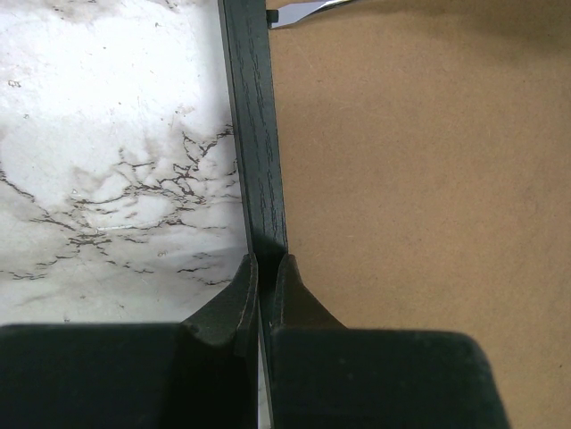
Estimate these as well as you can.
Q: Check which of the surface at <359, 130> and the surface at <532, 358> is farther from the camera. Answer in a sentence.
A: Seen from the camera, of the surface at <359, 130> and the surface at <532, 358> the further one is the surface at <532, 358>.
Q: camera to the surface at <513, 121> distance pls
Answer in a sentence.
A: The camera sees the surface at <513, 121> at a depth of 17.0 cm.
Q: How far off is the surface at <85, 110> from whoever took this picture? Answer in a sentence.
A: Relative to the camera, the surface at <85, 110> sits at a depth of 12.8 cm.
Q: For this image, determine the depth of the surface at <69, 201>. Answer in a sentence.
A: Measured from the camera, the surface at <69, 201> is 13.4 cm away.
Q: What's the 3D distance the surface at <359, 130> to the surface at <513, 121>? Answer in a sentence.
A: The estimated distance from the surface at <513, 121> to the surface at <359, 130> is 8.3 cm.
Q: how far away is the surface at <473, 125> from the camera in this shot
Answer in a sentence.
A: From the lens, the surface at <473, 125> is about 16.5 cm away.
